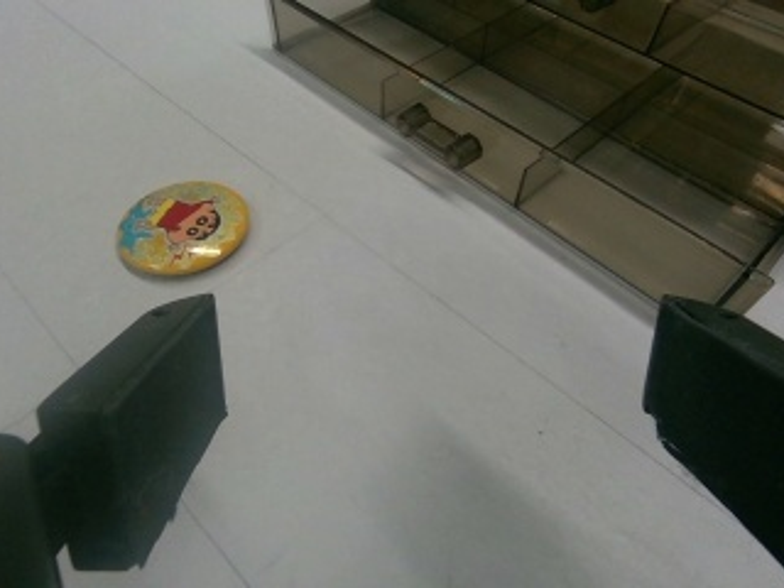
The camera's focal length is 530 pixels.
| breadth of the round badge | 41mm |
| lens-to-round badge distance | 178mm |
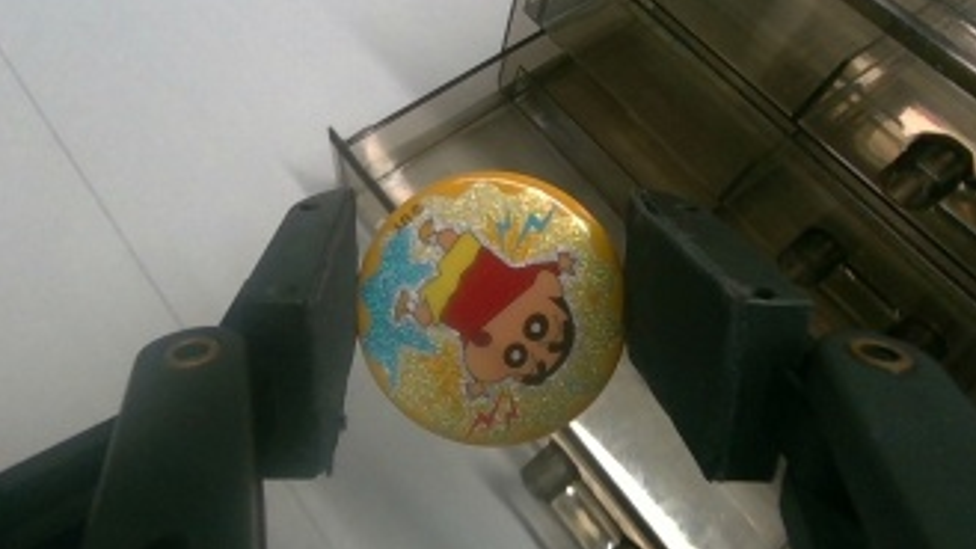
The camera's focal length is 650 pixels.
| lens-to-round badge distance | 85mm |
